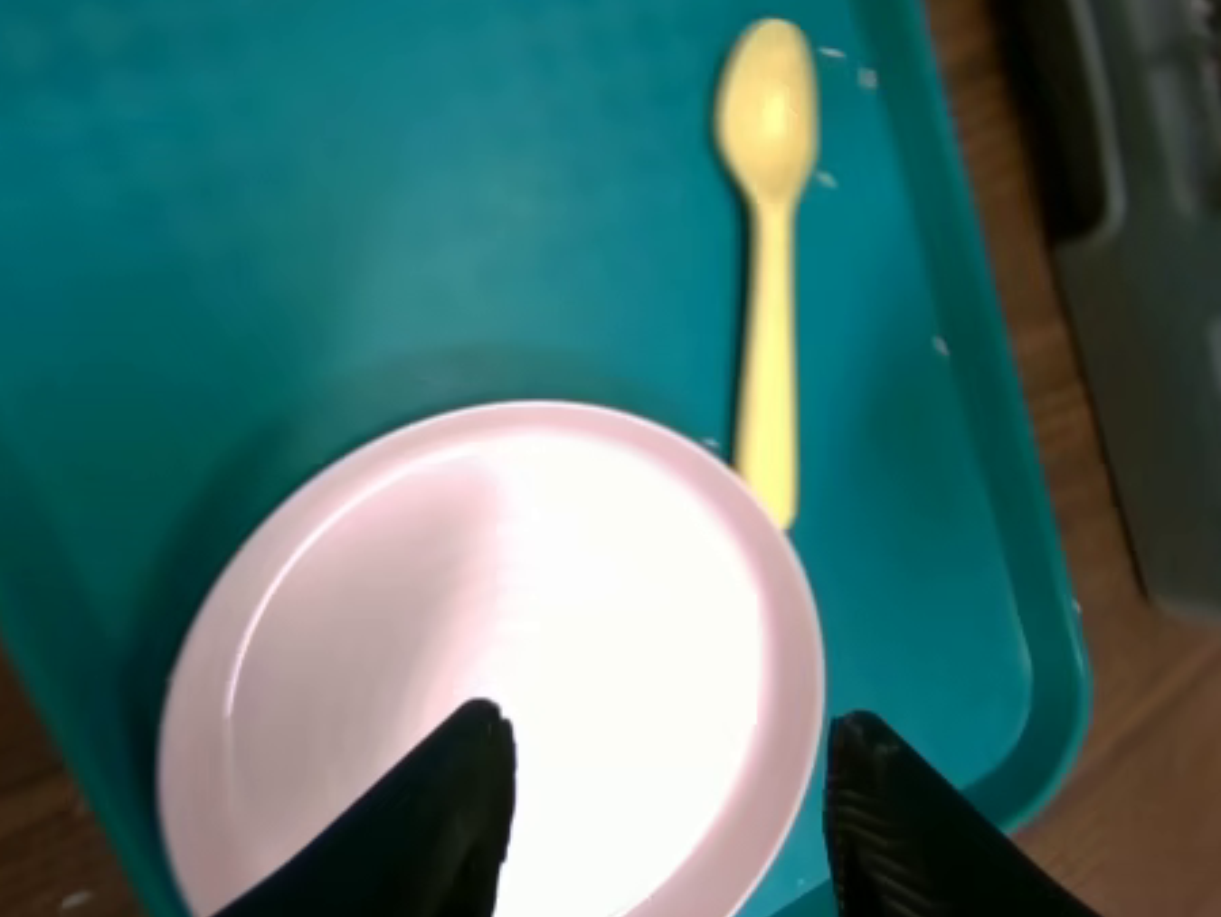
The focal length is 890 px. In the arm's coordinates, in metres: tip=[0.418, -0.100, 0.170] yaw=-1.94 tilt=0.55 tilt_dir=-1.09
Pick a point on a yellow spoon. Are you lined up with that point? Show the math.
Yellow spoon: at (769, 128)
Going straight down, the gripper lands at: (447, 522)
Error right in the picture ≈ 0.095 m
Error up in the picture ≈ 0.118 m
Picture right, in the arm's axes = (cos(yaw), sin(yaw)) = (cos(-1.94), sin(-1.94)) = (-0.361, -0.933)
Picture up, in the arm's axes = (-sin(yaw), cos(yaw)) = (0.933, -0.361)
Move = error right × picture right + error up × picture up = 0.095 × (-0.361, -0.933) + 0.118 × (0.933, -0.361) = (0.076, -0.131) m
New position = tip + move = (0.418, -0.100) + (0.076, -0.131) = (0.494, -0.231) m
Length of the move = √(0.076² + (-0.131)²) = 0.151 m
Lined up (within 0.02 m)? 0.151 ≥ 0.02, so no
